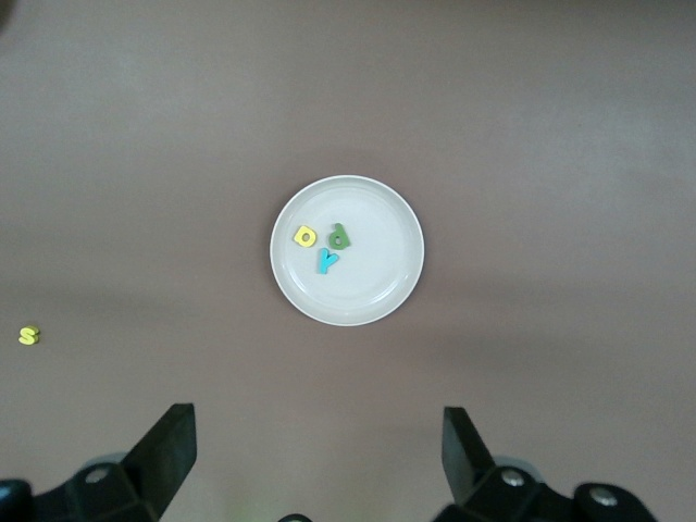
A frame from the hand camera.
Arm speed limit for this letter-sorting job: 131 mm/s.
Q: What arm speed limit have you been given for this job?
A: 131 mm/s
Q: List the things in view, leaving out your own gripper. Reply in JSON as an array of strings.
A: ["white plate", "yellow letter D", "green letter A", "blue letter Y", "yellow letter S", "table surface"]
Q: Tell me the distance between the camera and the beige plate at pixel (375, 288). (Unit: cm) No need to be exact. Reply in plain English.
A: Looking through the camera, the beige plate at pixel (375, 288) is about 58 centimetres away.
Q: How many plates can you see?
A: One plate
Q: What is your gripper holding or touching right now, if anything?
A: The gripper isn't holding or touching anything that can be seen.
